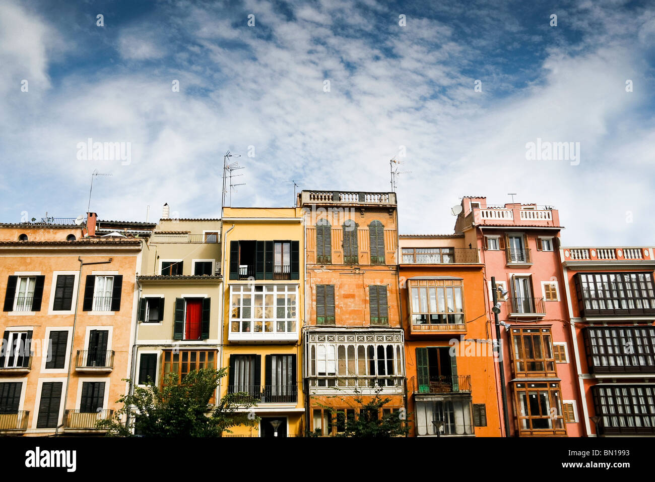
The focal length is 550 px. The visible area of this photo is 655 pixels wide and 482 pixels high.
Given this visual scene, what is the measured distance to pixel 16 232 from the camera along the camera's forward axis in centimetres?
3891

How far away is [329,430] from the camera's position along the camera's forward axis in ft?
112

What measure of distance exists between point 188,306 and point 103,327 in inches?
219

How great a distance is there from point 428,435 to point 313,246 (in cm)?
1464

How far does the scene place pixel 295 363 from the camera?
36.0 meters

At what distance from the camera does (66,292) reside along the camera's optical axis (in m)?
36.7

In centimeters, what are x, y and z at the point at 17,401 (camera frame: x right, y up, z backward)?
(-1926, -998, -3403)

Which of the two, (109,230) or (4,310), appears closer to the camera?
(4,310)

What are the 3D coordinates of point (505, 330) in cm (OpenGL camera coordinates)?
(1240, -626, -3809)

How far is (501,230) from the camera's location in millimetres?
41094

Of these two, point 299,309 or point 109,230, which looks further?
point 109,230

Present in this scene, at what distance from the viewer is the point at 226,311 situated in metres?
36.8

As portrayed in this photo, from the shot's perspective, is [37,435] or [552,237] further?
[552,237]

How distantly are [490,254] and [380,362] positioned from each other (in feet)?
39.2

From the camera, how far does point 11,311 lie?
1421 inches

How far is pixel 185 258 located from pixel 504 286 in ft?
76.1

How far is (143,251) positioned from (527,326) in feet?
89.3

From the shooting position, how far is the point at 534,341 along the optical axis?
37.9m

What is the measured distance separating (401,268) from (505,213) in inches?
378

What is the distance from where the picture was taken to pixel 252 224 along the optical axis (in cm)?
3912

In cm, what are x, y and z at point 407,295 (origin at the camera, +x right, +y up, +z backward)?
(560, -381, -3812)
